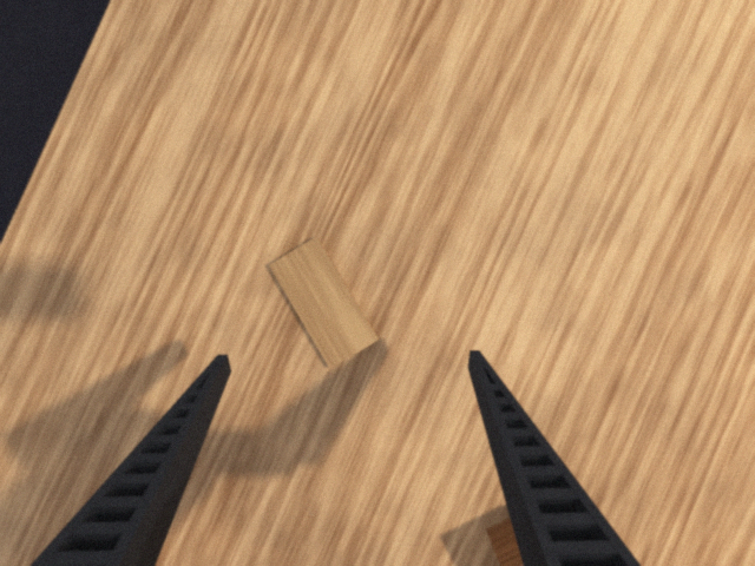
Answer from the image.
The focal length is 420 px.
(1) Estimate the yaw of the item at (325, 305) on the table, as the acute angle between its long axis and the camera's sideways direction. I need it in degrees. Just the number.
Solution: 59
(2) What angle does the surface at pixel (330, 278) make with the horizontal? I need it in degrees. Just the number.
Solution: 0
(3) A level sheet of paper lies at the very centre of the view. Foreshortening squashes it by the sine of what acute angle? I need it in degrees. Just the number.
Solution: 88
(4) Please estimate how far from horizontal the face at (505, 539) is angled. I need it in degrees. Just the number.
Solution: 90
